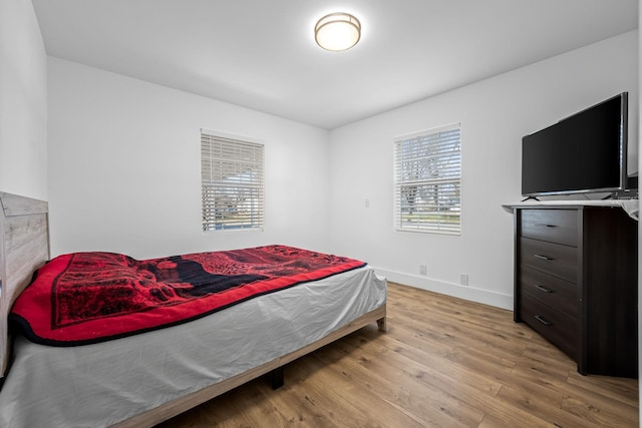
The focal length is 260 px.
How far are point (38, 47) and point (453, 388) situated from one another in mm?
3960

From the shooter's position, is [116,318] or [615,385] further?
[615,385]

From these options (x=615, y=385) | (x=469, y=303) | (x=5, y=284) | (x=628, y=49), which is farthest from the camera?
(x=469, y=303)

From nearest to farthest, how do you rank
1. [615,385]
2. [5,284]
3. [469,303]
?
[5,284] < [615,385] < [469,303]

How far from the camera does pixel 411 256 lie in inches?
145

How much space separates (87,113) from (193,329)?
2670 mm

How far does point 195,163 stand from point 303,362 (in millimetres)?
2664

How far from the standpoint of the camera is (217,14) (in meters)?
1.92

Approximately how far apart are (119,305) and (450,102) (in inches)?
146

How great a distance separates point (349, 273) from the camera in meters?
2.12

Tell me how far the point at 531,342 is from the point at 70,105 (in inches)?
184

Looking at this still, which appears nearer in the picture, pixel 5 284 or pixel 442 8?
pixel 5 284

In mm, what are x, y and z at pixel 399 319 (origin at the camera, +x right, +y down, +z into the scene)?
(789, 1055, 2598)

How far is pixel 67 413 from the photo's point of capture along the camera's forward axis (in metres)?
0.97

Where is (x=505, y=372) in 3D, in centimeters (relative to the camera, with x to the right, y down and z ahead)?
(124, 107, 175)

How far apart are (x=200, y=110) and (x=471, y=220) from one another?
11.9 ft

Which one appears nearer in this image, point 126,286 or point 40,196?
point 126,286

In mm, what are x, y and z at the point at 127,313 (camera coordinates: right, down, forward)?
(-893, 459, 1199)

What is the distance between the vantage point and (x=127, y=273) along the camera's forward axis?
64.5 inches

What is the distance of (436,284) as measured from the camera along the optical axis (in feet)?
11.1

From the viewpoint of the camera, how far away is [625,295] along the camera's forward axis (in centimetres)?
164

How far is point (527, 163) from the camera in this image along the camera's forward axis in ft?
8.25

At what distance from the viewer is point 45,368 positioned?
949 mm
